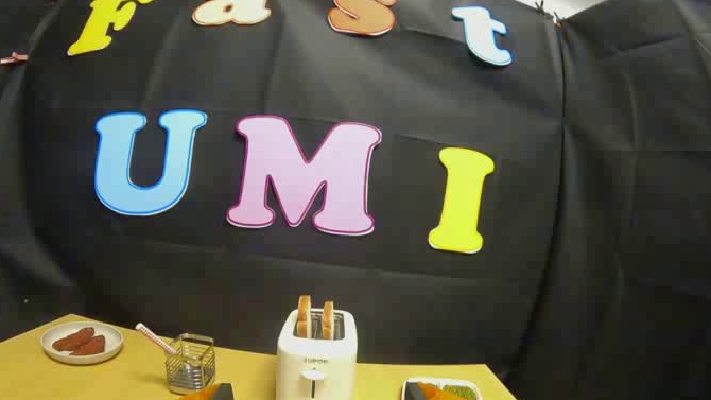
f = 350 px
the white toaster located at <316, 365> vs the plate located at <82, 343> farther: the plate
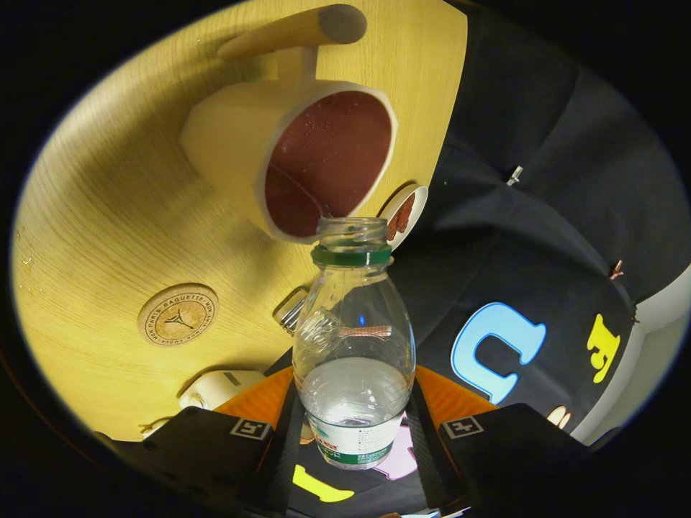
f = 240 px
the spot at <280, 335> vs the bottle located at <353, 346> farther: the spot at <280, 335>
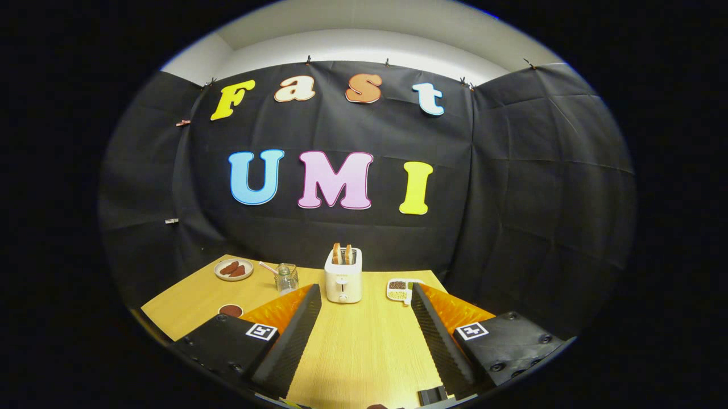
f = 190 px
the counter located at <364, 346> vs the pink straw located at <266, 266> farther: the pink straw
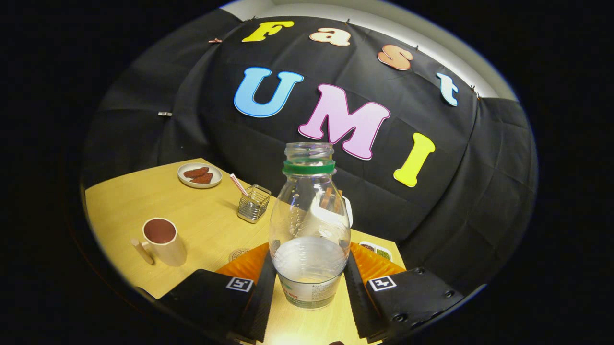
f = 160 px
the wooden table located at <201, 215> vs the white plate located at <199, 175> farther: the white plate
